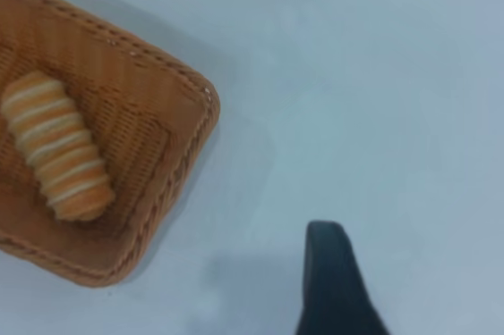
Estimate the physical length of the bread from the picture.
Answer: approx. 150 millimeters
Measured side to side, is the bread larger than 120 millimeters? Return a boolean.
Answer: false
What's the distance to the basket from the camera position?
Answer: approx. 544 millimeters
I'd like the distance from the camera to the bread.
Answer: approx. 495 millimeters
